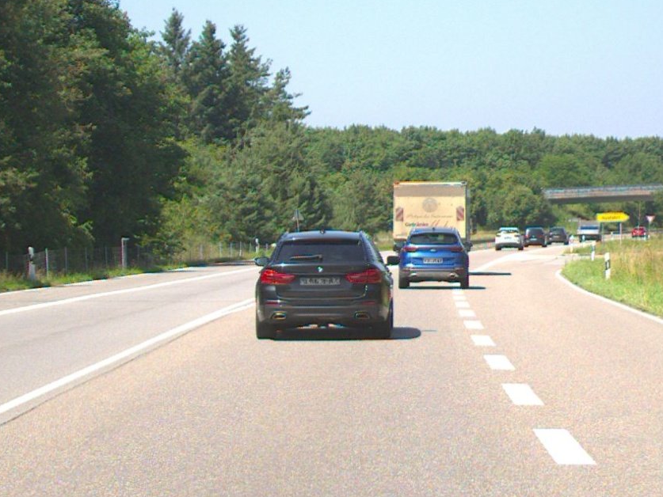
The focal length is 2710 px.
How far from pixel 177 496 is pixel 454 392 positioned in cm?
976

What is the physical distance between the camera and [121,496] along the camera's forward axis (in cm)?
1503

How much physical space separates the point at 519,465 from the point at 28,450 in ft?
11.1

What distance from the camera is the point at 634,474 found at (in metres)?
16.5

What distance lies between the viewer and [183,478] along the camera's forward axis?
16.2m

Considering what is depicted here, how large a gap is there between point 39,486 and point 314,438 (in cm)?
392

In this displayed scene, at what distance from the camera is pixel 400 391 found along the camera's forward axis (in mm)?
24572

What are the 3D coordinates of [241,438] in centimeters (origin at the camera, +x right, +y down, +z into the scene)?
(-63, 132, 1907)

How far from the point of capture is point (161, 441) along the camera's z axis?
61.8ft

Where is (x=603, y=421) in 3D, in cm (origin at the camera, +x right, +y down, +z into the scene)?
(209, 132, 2081)

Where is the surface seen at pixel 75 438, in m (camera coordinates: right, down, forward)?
(-1.77, 1.31, 18.82)

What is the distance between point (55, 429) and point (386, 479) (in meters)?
4.22

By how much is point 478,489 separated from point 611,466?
1697 mm

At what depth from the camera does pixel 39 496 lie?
49.1ft

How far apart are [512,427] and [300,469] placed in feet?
11.6

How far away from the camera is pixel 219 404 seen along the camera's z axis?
22735 mm

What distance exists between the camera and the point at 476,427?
65.3ft

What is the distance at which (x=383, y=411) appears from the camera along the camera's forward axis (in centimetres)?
2175
